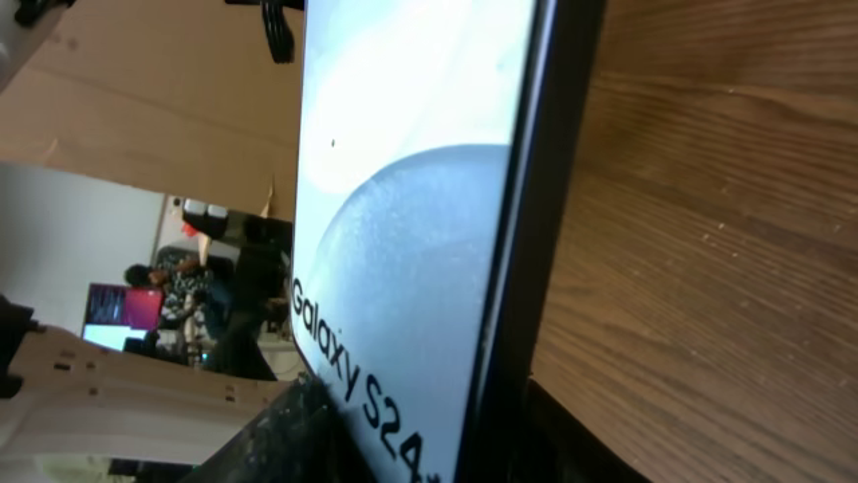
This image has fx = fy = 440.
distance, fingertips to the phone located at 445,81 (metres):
0.067
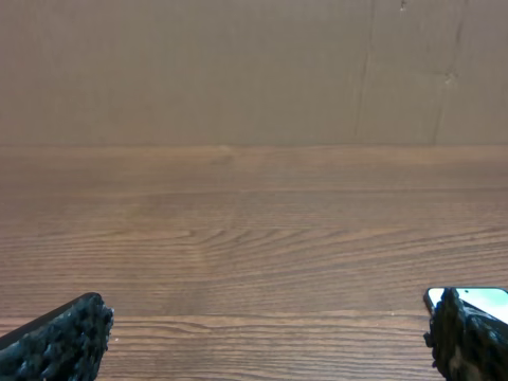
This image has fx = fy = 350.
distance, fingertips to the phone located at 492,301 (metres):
0.287
